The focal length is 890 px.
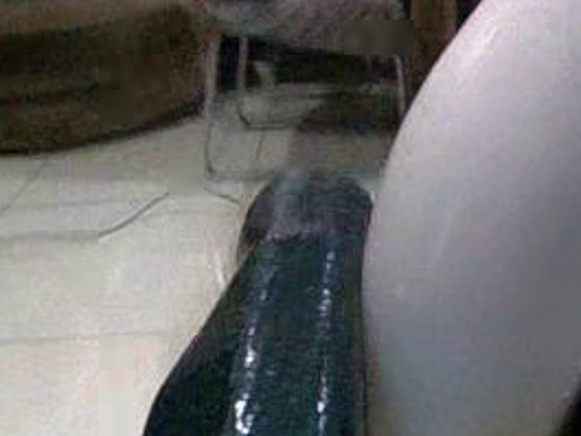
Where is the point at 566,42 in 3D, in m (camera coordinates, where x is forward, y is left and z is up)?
(0.059, -0.019, 0.012)

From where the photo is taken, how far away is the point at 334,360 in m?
0.063

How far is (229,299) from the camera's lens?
2.81 inches

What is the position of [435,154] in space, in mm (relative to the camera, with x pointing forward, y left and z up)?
(66, -11, 5)

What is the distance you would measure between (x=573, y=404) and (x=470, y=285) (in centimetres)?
1.4

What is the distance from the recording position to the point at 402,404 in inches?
2.84

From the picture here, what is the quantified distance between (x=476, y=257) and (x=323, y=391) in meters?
0.015

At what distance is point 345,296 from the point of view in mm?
70

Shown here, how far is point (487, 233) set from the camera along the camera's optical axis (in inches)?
2.48

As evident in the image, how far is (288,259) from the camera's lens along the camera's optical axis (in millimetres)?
73

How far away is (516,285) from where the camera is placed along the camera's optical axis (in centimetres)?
6.3

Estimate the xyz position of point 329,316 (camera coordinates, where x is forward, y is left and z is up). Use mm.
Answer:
(67, -3, -7)

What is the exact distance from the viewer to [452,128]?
6.5 centimetres

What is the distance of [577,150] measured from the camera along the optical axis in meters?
0.059
